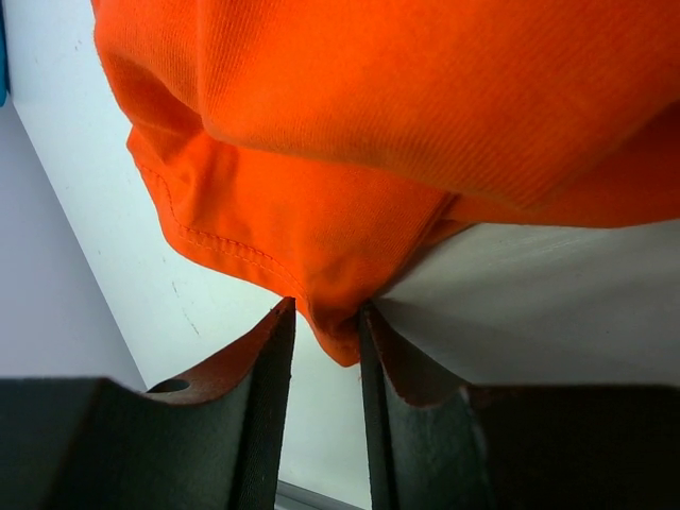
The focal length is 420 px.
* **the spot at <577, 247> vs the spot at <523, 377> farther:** The spot at <523, 377>.
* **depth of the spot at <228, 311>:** 24.3 centimeters.
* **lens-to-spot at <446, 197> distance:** 9.2 centimeters.
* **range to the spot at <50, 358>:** 49.3 centimeters.
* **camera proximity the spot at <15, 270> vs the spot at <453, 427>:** The spot at <453, 427>.
